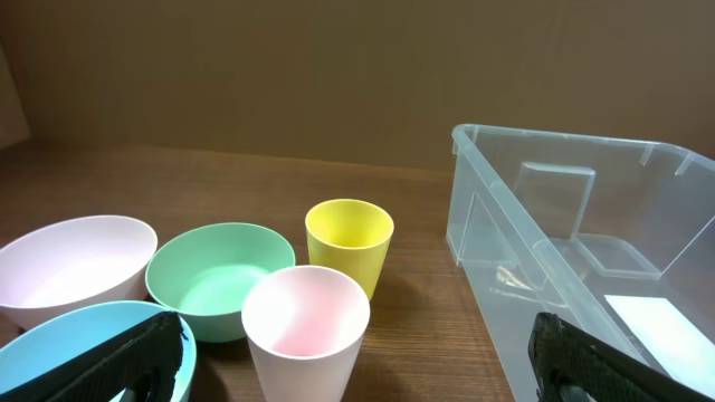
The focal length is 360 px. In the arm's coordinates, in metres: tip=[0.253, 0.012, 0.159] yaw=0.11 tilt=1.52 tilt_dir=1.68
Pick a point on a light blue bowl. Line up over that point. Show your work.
Light blue bowl: pixel (70, 334)
Spot straight below the gripper: below the image
Error right in the image ≈ -0.181 m
Error up in the image ≈ 0.101 m
Image right, in the arm's axes = (cos(yaw), sin(yaw)) = (cos(0.11), sin(0.11)) = (0.994, 0.110)
Image up, in the arm's axes = (-sin(yaw), cos(yaw)) = (-0.110, 0.994)
Move = error right * image right + error up * image up = -0.181 * (0.994, 0.110) + 0.101 * (-0.110, 0.994) = (-0.191, 0.080) m
New position = tip + move = (0.253, 0.012) + (-0.191, 0.080) = (0.062, 0.092) m
Distance to move = sqrt((-0.191)^2 + 0.080^2) = 0.207 m
Lined up to begin with (within 0.02 m)? 0.207 >= 0.02, so no
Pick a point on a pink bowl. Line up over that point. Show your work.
Pink bowl: pixel (73, 264)
Spot straight below the gripper: below the image
Error right in the image ≈ -0.250 m
Error up in the image ≈ 0.195 m
Image right, in the arm's axes = (cos(yaw), sin(yaw)) = (cos(0.11), sin(0.11)) = (0.994, 0.110)
Image up, in the arm's axes = (-sin(yaw), cos(yaw)) = (-0.110, 0.994)
Move = error right * image right + error up * image up = -0.250 * (0.994, 0.110) + 0.195 * (-0.110, 0.994) = (-0.270, 0.166) m
New position = tip + move = (0.253, 0.012) + (-0.270, 0.166) = (-0.017, 0.178) m
Distance to move = sqrt((-0.270)^2 + 0.166^2) = 0.317 m
Lined up to begin with (within 0.02 m)? 0.317 >= 0.02, so no
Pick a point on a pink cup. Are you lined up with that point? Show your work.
Pink cup: pixel (306, 306)
Spot straight below the gripper: below the image
Error right in the image ≈ -0.025 m
Error up in the image ≈ 0.127 m
Image right, in the arm's axes = (cos(yaw), sin(yaw)) = (cos(0.11), sin(0.11)) = (0.994, 0.110)
Image up, in the arm's axes = (-sin(yaw), cos(yaw)) = (-0.110, 0.994)
Move = error right * image right + error up * image up = -0.025 * (0.994, 0.110) + 0.127 * (-0.110, 0.994) = (-0.039, 0.123) m
New position = tip + move = (0.253, 0.012) + (-0.039, 0.123) = (0.214, 0.135) m
Distance to move = sqrt((-0.039)^2 + 0.123^2) = 0.129 m
Lined up (within 0.02 m)? 0.129 >= 0.02, so no
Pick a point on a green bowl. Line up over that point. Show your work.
Green bowl: pixel (207, 267)
Spot straight below the gripper: below the image
Error right in the image ≈ -0.131 m
Error up in the image ≈ 0.208 m
Image right, in the arm's axes = (cos(yaw), sin(yaw)) = (cos(0.11), sin(0.11)) = (0.994, 0.110)
Image up, in the arm's axes = (-sin(yaw), cos(yaw)) = (-0.110, 0.994)
Move = error right * image right + error up * image up = -0.131 * (0.994, 0.110) + 0.208 * (-0.110, 0.994) = (-0.153, 0.192) m
New position = tip + move = (0.253, 0.012) + (-0.153, 0.192) = (0.100, 0.204) m
Distance to move = sqrt((-0.153)^2 + 0.192^2) = 0.246 m
Lined up to begin with (within 0.02 m)? 0.246 >= 0.02, so no
